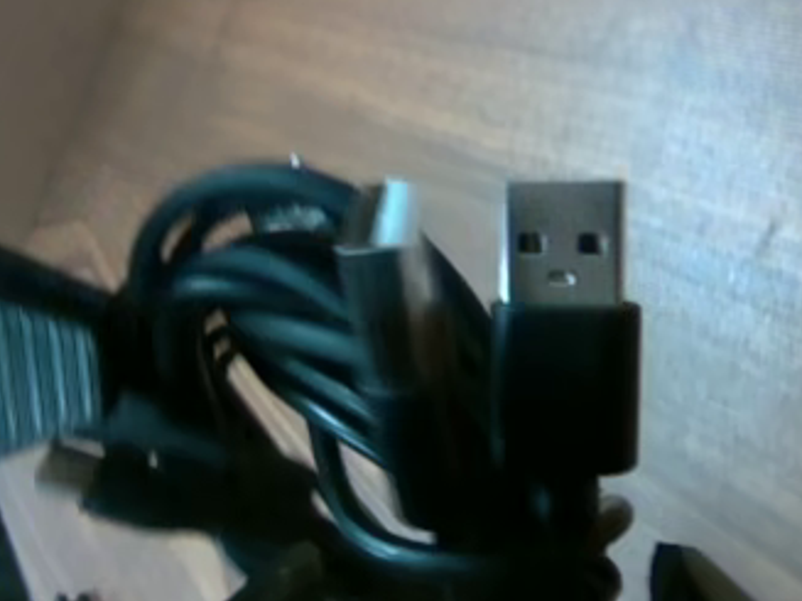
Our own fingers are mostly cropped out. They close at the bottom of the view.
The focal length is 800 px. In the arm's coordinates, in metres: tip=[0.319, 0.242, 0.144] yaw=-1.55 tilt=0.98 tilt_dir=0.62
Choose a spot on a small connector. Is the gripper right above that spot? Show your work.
Small connector: pixel (562, 251)
Where the gripper would land: (495, 582)
Gap right in the image ~ 0.020 m
Gap up in the image ~ 0.034 m
Image right, in the arm's axes = (cos(yaw), sin(yaw)) = (cos(-1.55), sin(-1.55)) = (0.021, -1.000)
Image up, in the arm's axes = (-sin(yaw), cos(yaw)) = (1.000, 0.021)
Move = gap right * image right + gap up * image up = 0.020 * (0.021, -1.000) + 0.034 * (1.000, 0.021) = (0.034, -0.019) m
New position = tip + move = (0.319, 0.242) + (0.034, -0.019) = (0.353, 0.223) m
Length of the move = sqrt(0.034**2 + (-0.019)**2) = 0.039 m
Lined up (within 0.02 m)? 0.039 >= 0.02, so no
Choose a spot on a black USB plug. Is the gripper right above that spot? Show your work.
Black USB plug: pixel (567, 320)
Where the gripper would land: (495, 582)
Gap right in the image ~ 0.020 m
Gap up in the image ~ 0.027 m
Image right, in the arm's axes = (cos(yaw), sin(yaw)) = (cos(-1.55), sin(-1.55)) = (0.021, -1.000)
Image up, in the arm's axes = (-sin(yaw), cos(yaw)) = (1.000, 0.021)
Move = gap right * image right + gap up * image up = 0.020 * (0.021, -1.000) + 0.027 * (1.000, 0.021) = (0.027, -0.019) m
New position = tip + move = (0.319, 0.242) + (0.027, -0.019) = (0.346, 0.223) m
Length of the move = sqrt(0.027**2 + (-0.019)**2) = 0.033 m
Lined up (within 0.02 m)? 0.033 >= 0.02, so no
